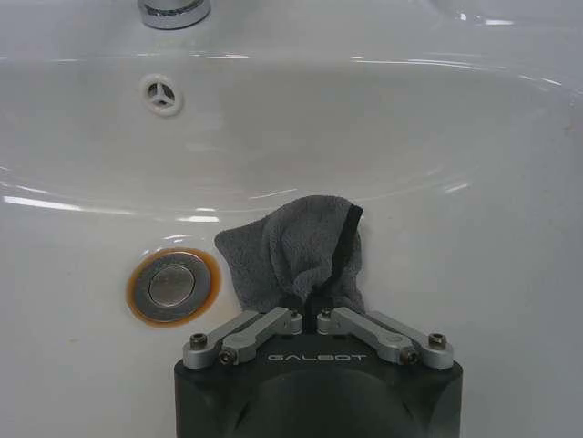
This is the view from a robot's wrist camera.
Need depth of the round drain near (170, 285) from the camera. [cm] Around 26.0 centimeters
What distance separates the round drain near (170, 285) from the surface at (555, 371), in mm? Around 246 millimeters
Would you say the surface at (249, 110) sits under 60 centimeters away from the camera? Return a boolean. True
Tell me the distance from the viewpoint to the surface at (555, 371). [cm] Around 19.3 centimeters
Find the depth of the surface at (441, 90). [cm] Around 21.1 centimeters
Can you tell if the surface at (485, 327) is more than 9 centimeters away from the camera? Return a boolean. True
